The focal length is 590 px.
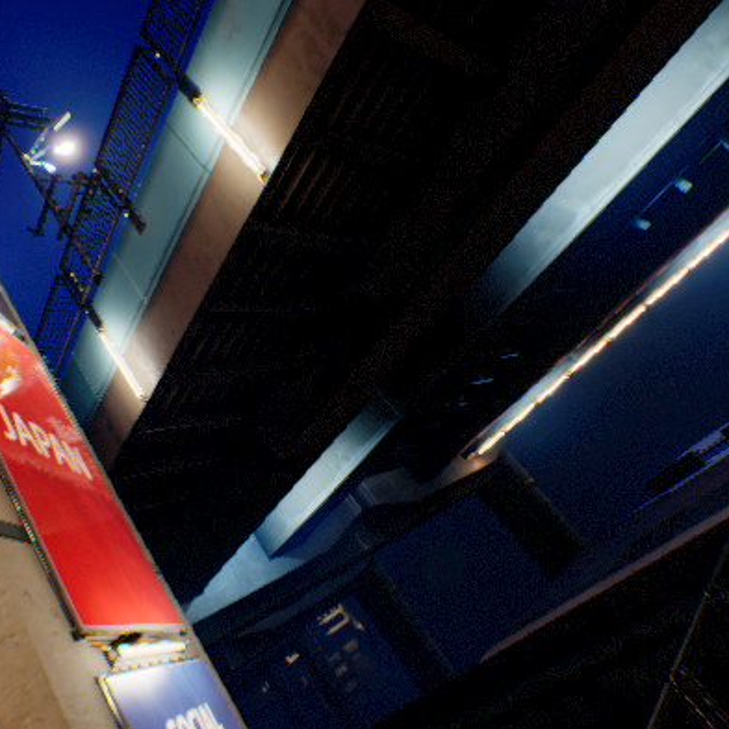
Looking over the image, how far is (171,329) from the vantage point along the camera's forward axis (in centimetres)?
1035

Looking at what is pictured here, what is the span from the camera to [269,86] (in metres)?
8.43

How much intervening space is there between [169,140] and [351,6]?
12.7 ft

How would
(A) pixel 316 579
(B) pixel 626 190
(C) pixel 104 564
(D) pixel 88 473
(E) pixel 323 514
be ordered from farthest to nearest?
(A) pixel 316 579 > (E) pixel 323 514 > (B) pixel 626 190 > (D) pixel 88 473 > (C) pixel 104 564

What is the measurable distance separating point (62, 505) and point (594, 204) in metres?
13.4

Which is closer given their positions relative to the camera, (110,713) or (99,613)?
(110,713)

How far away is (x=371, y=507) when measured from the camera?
28388mm

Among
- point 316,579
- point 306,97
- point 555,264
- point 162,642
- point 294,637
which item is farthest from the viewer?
point 294,637

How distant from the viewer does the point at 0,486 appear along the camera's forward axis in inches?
173

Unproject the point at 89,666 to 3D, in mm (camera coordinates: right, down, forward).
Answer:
(-1976, 2176, 3958)

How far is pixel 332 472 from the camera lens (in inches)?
794

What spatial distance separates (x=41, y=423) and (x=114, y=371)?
5.70m

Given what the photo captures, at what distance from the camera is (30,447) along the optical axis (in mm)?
5366

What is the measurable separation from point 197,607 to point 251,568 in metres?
2.83

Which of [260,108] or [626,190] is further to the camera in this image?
[626,190]

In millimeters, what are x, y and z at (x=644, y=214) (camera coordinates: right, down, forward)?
(10279, -5573, 24185)

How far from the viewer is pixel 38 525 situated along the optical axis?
444 cm

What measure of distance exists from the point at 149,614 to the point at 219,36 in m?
8.07

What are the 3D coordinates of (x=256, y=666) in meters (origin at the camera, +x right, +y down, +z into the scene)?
(-11.24, 31.08, 58.81)

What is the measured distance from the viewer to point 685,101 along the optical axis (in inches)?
535

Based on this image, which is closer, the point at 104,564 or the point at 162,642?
the point at 104,564

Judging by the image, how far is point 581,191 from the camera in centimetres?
1489

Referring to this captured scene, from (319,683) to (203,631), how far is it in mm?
46689
